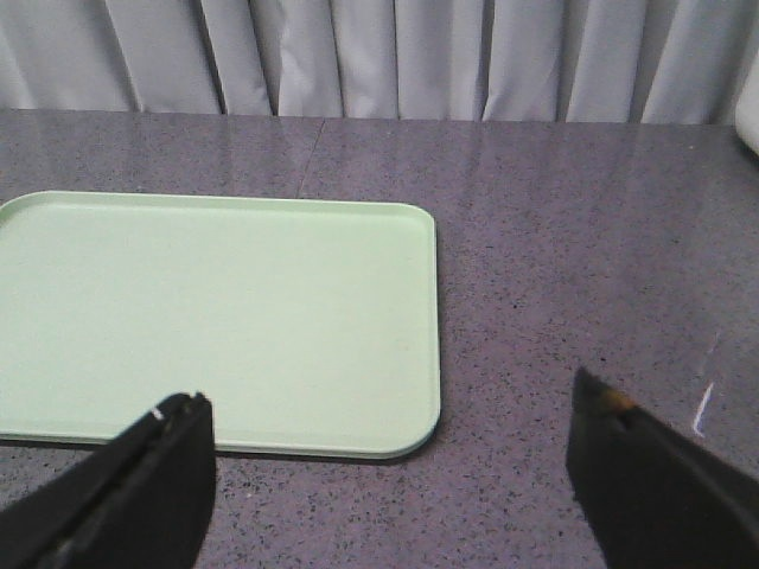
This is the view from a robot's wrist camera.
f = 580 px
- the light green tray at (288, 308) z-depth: 16.4 inches
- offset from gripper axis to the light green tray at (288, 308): Left 2.6 inches; down 4.0 inches
